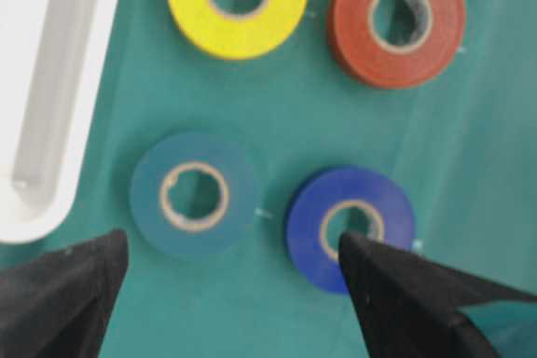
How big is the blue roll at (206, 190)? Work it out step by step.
Physical size ≈ 7.1 cm
Edges: (132, 215), (254, 174)
Size in pixels = √((254 - 132)² + (215 - 174)²) = 129 px
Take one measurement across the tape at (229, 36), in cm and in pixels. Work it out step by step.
Physical size ≈ 6.1 cm
Edges: (181, 29), (293, 29)
Size in pixels = 293 - 181 = 112 px
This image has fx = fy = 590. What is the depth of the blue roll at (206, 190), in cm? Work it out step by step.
Depth = focal length · physical size / size in pixels = 590 · 7.1 / 129 = 32.5 cm
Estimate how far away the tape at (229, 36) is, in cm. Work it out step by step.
Depth = focal length · physical size / size in pixels = 590 · 6.1 / 112 = 32.1 cm
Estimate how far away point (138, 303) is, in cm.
35.6
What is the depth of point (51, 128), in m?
0.338
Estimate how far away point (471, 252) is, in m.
0.375
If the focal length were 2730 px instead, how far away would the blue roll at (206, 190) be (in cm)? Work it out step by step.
Depth = focal length · physical size / size in pixels = 2730 · 7.1 / 129 = 150.3 cm
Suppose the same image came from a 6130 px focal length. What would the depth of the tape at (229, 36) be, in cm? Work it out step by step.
Depth = focal length · physical size / size in pixels = 6130 · 6.1 / 112 = 333.9 cm
